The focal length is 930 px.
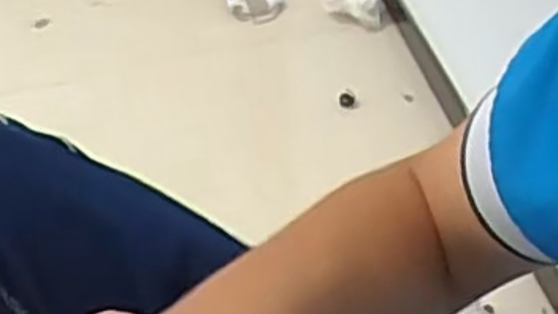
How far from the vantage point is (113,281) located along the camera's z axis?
1.452 ft

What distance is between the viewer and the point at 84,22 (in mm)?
1437

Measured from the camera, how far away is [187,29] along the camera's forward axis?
141.3 centimetres

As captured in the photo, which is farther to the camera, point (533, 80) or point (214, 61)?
point (214, 61)

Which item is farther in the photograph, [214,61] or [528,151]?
[214,61]

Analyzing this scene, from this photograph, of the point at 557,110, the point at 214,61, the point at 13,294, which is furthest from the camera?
the point at 214,61

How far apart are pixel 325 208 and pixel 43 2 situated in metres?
1.154

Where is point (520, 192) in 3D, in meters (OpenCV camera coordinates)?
(0.088, 0.013, 0.342)

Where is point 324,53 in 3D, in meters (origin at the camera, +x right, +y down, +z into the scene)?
(0.063, -0.146, 1.320)

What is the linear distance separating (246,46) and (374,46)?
182mm

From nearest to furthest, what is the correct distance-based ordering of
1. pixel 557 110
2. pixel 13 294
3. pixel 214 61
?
pixel 557 110
pixel 13 294
pixel 214 61

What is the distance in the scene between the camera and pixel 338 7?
4.443 feet

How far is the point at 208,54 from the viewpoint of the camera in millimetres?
1343

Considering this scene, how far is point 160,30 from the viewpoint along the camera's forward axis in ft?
4.647

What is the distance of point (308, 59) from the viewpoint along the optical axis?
4.316ft

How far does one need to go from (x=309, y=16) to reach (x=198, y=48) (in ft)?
0.565

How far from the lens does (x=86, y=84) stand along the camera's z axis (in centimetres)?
139.2

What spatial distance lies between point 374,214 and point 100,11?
1151mm

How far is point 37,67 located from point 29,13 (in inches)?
3.70

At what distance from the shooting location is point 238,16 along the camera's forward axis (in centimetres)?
138.1

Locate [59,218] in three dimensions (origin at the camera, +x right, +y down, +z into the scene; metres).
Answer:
(-0.107, 0.030, 0.449)

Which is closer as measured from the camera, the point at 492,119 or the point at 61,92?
the point at 492,119

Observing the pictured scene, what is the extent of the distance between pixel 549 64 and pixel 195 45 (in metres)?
1.058
